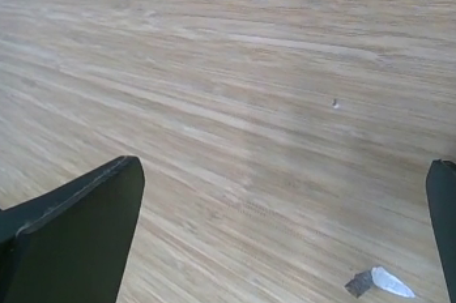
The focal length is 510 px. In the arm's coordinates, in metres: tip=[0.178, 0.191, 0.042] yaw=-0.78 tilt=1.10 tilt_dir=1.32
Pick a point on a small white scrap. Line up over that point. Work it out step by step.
Small white scrap: at (383, 280)
Going straight down, the gripper lands at: (353, 166)
Error right in the picture ≈ 0.011 m
Error up in the picture ≈ -0.037 m
Picture right, in the arm's axes = (cos(yaw), sin(yaw)) = (cos(-0.78), sin(-0.78)) = (0.711, -0.703)
Picture up, in the arm's axes = (-sin(yaw), cos(yaw)) = (0.703, 0.711)
Move = error right × picture right + error up × picture up = 0.011 × (0.711, -0.703) + (-0.037) × (0.703, 0.711) = (-0.018, -0.034) m
Target = tip + move = (0.178, 0.191) + (-0.018, -0.034) = (0.160, 0.157) m
Distance to move = √((-0.018)² + (-0.034)²) = 0.038 m
Lined up before the move (within 0.02 m)? 0.038 ≥ 0.02, so no
